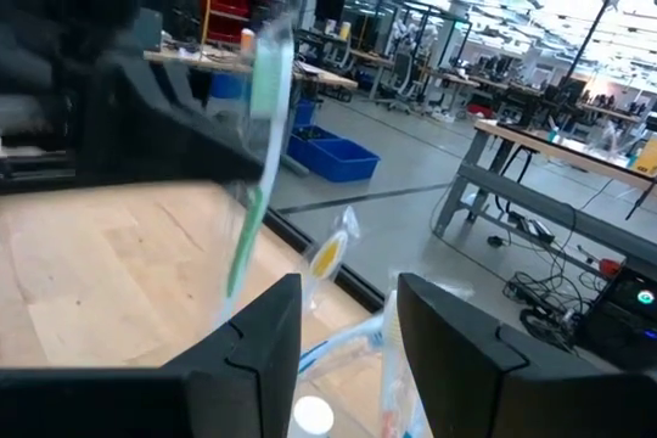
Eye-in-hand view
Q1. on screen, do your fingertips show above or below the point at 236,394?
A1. above

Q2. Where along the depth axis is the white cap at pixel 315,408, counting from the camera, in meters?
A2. around 0.327 metres

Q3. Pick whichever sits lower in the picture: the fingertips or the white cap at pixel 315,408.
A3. the white cap at pixel 315,408

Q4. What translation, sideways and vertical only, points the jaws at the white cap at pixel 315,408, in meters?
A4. 0.007 metres left, 0.206 metres down

